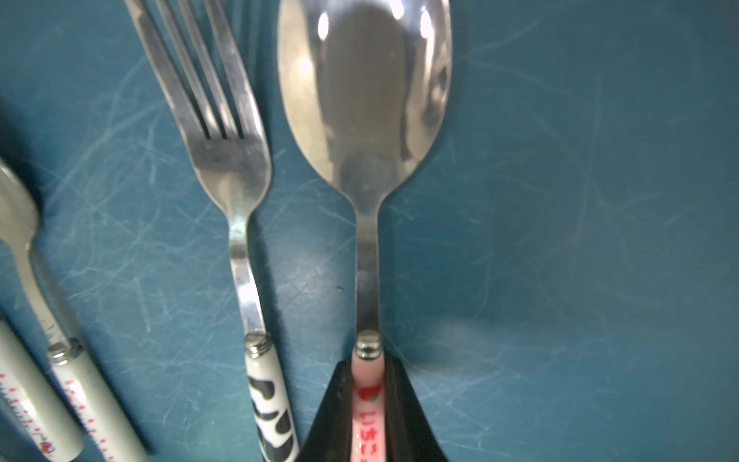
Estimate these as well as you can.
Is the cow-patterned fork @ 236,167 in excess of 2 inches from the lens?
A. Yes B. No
A

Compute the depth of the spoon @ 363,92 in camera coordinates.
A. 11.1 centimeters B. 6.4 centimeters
B

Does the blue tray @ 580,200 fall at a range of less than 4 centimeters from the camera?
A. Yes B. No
B

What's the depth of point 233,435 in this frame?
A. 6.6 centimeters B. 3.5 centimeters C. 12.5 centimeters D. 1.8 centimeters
C

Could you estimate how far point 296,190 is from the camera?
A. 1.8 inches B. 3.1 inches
B

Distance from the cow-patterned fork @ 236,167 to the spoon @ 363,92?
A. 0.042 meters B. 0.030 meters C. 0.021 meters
A

